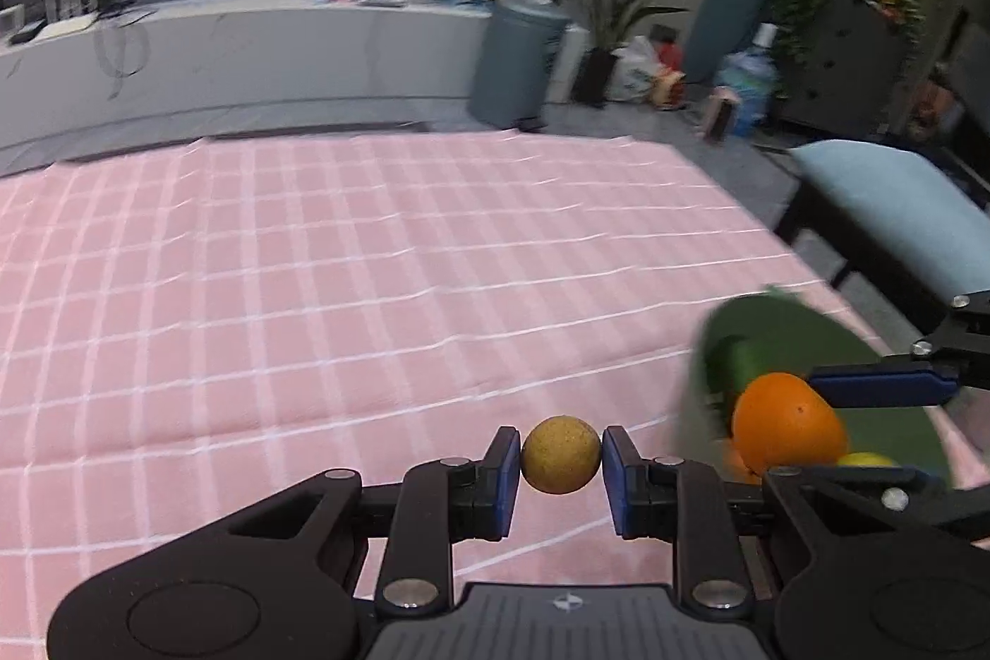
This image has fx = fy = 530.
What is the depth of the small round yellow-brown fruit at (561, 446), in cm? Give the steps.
Physical size ≈ 2.4 cm
Edges: (561, 416), (561, 495)
Size in pixels = 495 − 416 = 79 px
Depth = focal length × physical size ÷ size in pixels = 530 × 2.4 ÷ 79 = 16.1 cm
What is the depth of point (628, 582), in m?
0.23
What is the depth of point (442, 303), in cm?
33.6
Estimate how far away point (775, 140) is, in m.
2.17
